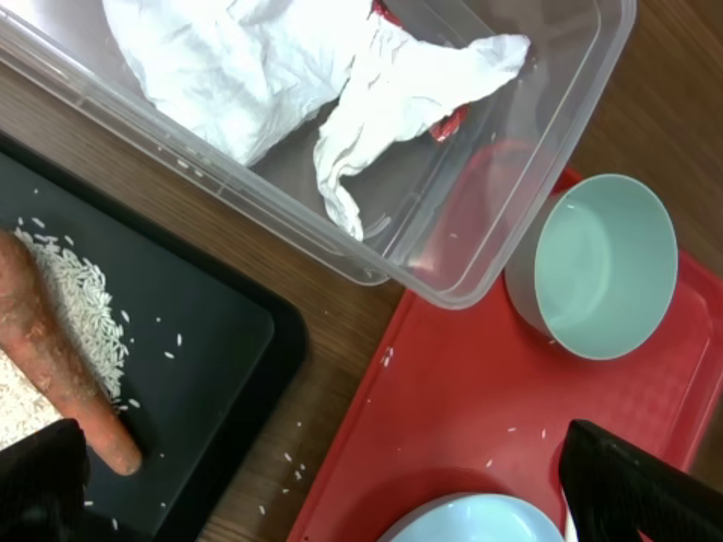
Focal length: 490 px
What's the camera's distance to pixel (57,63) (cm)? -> I'd say 23.5 cm.
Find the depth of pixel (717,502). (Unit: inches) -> Somewhere near 2.6 in.
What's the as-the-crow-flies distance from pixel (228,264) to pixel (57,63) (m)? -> The distance is about 0.134 m.
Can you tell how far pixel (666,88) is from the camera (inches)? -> Depth: 15.7 in.
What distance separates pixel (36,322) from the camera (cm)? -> The depth is 22.0 cm.
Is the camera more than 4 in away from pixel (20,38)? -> Yes.
